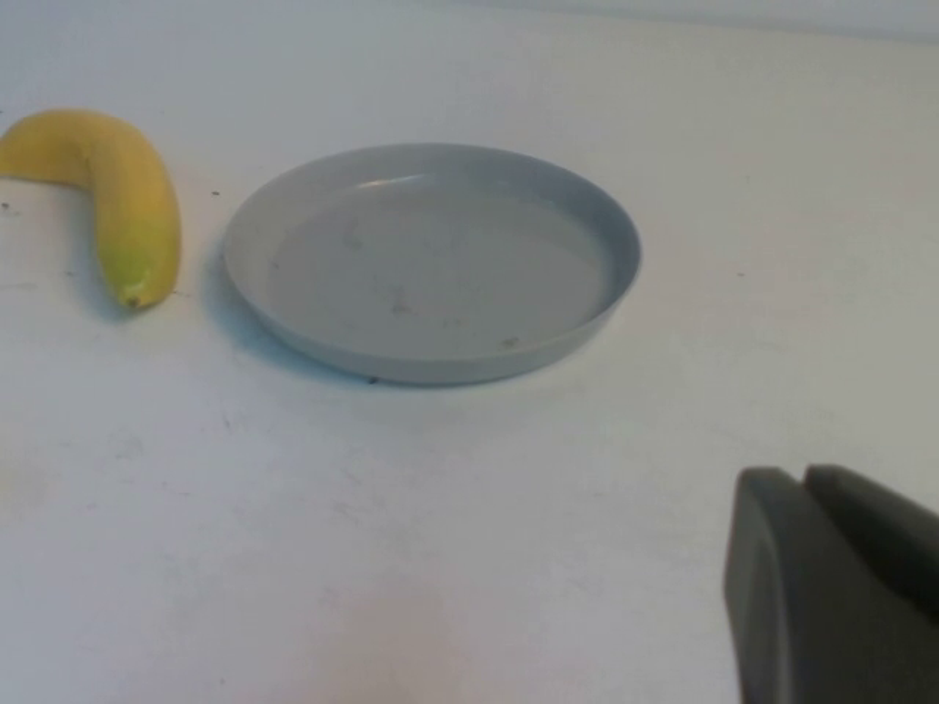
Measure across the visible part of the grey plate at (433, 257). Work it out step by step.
Physical span ≈ 18.8 cm
Opposite edges: (225, 264), (638, 264)
Apparent span = 638 − 225 = 413 px
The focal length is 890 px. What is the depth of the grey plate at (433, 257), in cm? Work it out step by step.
Depth = focal length × physical span / apparent span = 890 × 18.8 / 413 = 40.5 cm
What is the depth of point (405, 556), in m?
0.295
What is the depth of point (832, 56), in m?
0.685
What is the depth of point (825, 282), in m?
0.434
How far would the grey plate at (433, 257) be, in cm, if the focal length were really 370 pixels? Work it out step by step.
Depth = focal length × physical span / apparent span = 370 × 18.8 / 413 = 16.8 cm
